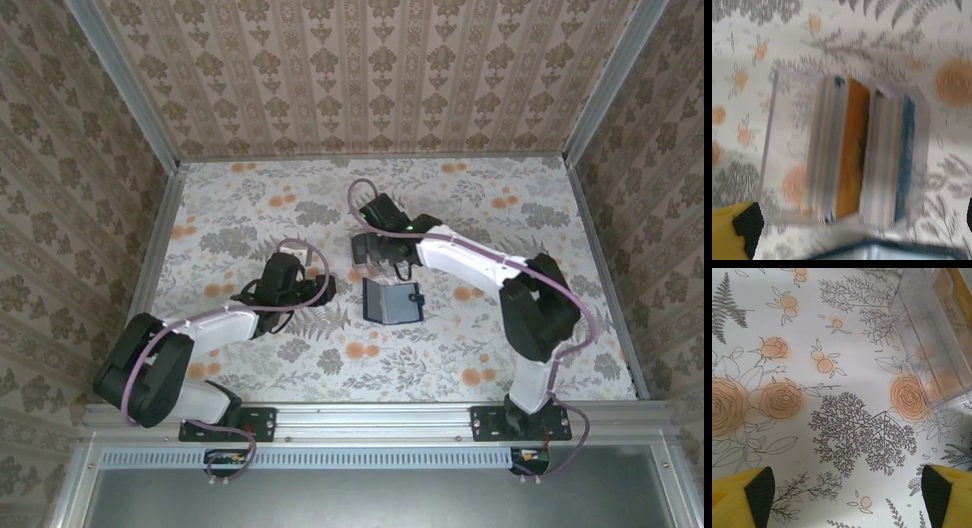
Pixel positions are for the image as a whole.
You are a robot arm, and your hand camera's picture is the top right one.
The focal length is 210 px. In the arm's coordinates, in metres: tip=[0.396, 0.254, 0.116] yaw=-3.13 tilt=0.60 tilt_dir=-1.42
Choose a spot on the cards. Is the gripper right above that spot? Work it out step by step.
Cards: at (850, 146)
Spot straight below the gripper: (870, 195)
Gap right in the picture ≈ -0.012 m
Gap up in the picture ≈ 0.031 m
Picture right, in the arm's axes = (cos(yaw), sin(yaw)) = (cos(-3.13), sin(-3.13)) = (-1.000, -0.012)
Picture up, in the arm's axes = (-sin(yaw), cos(yaw)) = (0.012, -1.000)
Move = gap right · picture right + gap up · picture up = -0.012 · (-1.000, -0.012) + 0.031 · (0.012, -1.000) = (0.012, -0.031) m
Target = tip + move = (0.396, 0.254) + (0.012, -0.031) = (0.408, 0.223) m
Length of the move = √(0.012² + (-0.031)²) = 0.033 m
Lined up (within 0.02 m)? 0.033 ≥ 0.02, so no
